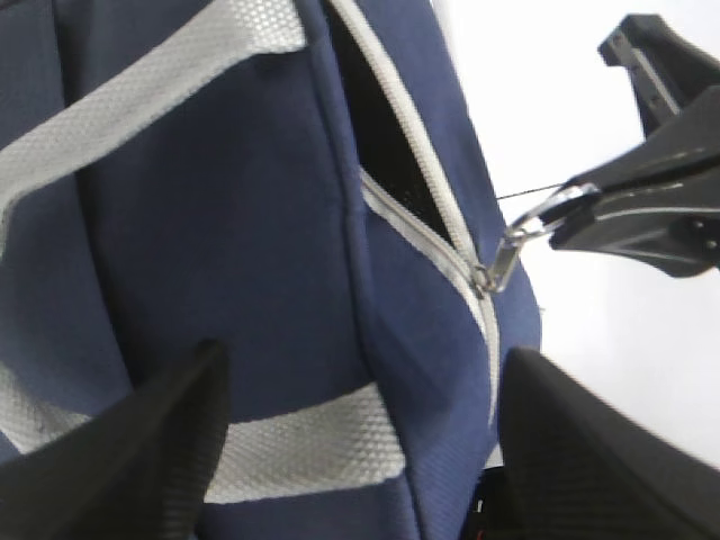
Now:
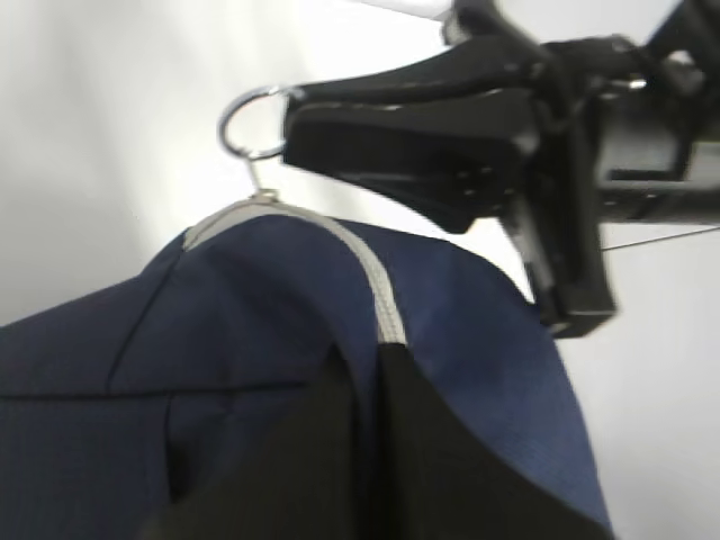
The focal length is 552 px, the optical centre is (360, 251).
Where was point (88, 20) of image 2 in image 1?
out of view
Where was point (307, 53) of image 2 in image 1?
out of view
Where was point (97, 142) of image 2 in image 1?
out of view
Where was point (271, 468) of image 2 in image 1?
on the gripper
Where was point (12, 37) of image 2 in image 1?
out of view
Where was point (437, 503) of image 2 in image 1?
on the gripper
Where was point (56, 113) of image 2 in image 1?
out of view
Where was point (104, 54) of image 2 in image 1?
out of view
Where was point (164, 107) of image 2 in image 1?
out of view
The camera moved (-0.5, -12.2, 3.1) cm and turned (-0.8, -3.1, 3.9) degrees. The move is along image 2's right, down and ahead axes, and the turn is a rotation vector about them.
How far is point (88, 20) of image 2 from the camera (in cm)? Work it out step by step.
Same point in image 1: out of view, so can't triangulate
Depth ≈ 33.5 cm
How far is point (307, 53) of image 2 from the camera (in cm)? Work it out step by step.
Same point in image 1: out of view, so can't triangulate
Depth ≈ 48.4 cm
